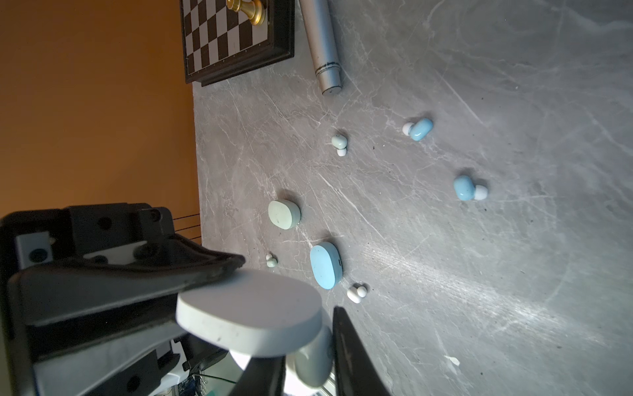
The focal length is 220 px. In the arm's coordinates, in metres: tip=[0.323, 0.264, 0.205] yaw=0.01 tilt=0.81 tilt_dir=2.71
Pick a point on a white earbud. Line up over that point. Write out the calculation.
White earbud: pixel (313, 360)
Where the gripper would land: (431, 221)
Gap right in the picture ≈ 0.012 m, ignoring height (the point only appears left of the landing spot because of the viewpoint)
Gap up in the picture ≈ -0.004 m
Picture right, in the arm's axes = (cos(yaw), sin(yaw)) = (cos(0.01), sin(0.01)) = (1.000, 0.010)
Picture up, in the arm's axes = (-sin(yaw), cos(yaw)) = (-0.010, 1.000)
Move = gap right * picture right + gap up * picture up = 0.012 * (1.000, 0.010) + (-0.004) * (-0.010, 1.000) = (0.012, -0.004) m
Goal = tip + move = (0.323, 0.264) + (0.012, -0.004) = (0.335, 0.260) m
Length of the move = sqrt(0.012^2 + (-0.004)^2) = 0.013 m
Lined up to begin with (within 0.02 m)? 0.013 < 0.02, so yes
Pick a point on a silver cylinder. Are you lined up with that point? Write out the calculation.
Silver cylinder: pixel (323, 48)
Where the gripper would land: (431, 221)
Gap right in the picture ≈ -0.121 m
Gap up in the picture ≈ 0.179 m
Picture right, in the arm's axes = (cos(yaw), sin(yaw)) = (cos(0.01), sin(0.01)) = (1.000, 0.010)
Picture up, in the arm's axes = (-sin(yaw), cos(yaw)) = (-0.010, 1.000)
Move = gap right * picture right + gap up * picture up = -0.121 * (1.000, 0.010) + 0.179 * (-0.010, 1.000) = (-0.123, 0.178) m
Goal = tip + move = (0.323, 0.264) + (-0.123, 0.178) = (0.200, 0.442) m
Length of the move = sqrt((-0.123)^2 + 0.178^2) = 0.216 m
Lined up (within 0.02 m)? 0.216 >= 0.02, so no
